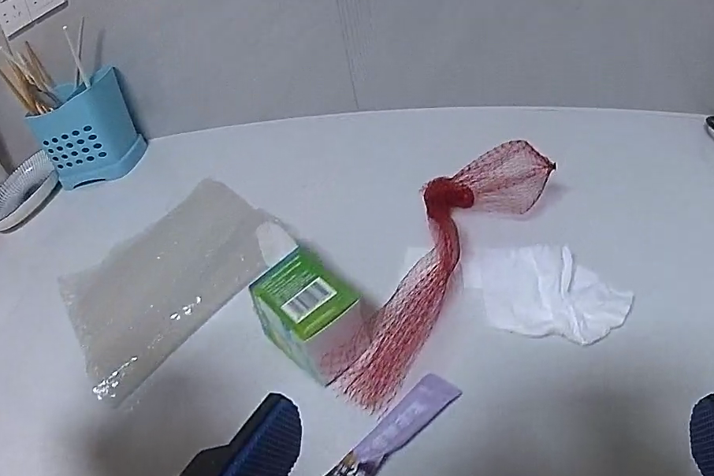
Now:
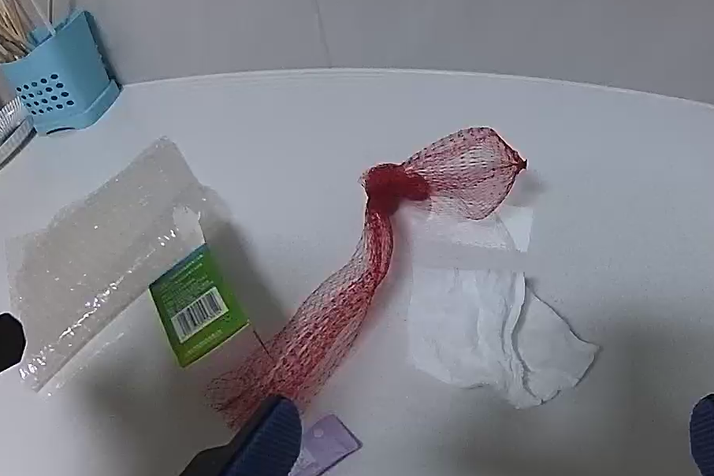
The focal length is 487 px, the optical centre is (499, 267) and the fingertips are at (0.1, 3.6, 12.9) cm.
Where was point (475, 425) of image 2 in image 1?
[550, 363]
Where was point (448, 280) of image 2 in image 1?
[511, 256]
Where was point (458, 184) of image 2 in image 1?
[502, 187]
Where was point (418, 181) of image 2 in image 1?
[465, 191]
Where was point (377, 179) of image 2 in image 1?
[434, 189]
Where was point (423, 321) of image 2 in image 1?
[496, 290]
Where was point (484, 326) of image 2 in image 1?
[544, 288]
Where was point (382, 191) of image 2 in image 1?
[440, 199]
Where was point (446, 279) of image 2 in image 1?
[509, 256]
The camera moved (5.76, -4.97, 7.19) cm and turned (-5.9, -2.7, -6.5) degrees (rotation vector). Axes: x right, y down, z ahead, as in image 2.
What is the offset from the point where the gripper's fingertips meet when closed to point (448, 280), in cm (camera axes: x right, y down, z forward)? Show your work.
Match in image 1: (511, 256)
Lens distortion: small
Without the rotation = (511, 256) rotated by (5.9, 2.7, 6.5) degrees = (538, 208)
Shift in x = 538 - 448 = 90 px
Pixels from centre = 538 - 499 = 39 px
Depth = (focal length × move right - pixels from centre × move ahead) / shift = (487 × 5.76 - 39 × 7.19) / 90 = (2805.12 - 280.41) / 90 = 2524.71 / 90 = 28.1 cm
Right of the camera = (x - centre x) × depth / focal length = (448 - 499) × 28.1 / 487 = -2.9 cm
Down from the camera = (y - centre y) × depth / focal length = (280 - 267) × 28.1 / 487 = 0.8 cm
From the fingertips = (right, down, depth) - fingertips = (-2.9, 0.8, 28.1) - (0.1, 3.6, 12.9) = (-3.0, -2.8, 15.2) cm
If I closed now, would that point be between the fingertips? no
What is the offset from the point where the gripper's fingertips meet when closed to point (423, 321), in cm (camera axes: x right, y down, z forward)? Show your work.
Match in image 1: (496, 290)
Lens distortion: small
Without the rotation = (496, 290) rotated by (5.9, 2.7, 6.5) degrees = (519, 241)
Shift in x = 519 - 423 = 96 px
Pixels from centre = 519 - 499 = 20 px
Depth = (focal length × move right - pixels from centre × move ahead) / shift = (487 × 5.76 - 20 × 7.19) / 96 = (2805.12 - 143.8) / 96 = 2661.32 / 96 = 27.7 cm
Right of the camera = (x - centre x) × depth / focal length = (423 - 499) × 27.7 / 487 = -4.3 cm
Down from the camera = (y - centre y) × depth / focal length = (321 - 267) × 27.7 / 487 = 3.1 cm
From the fingertips = (right, down, depth) - fingertips = (-4.3, 3.1, 27.7) - (0.1, 3.6, 12.9) = (-4.4, -0.5, 14.8) cm
If I closed now, would that point be between the fingertips? no
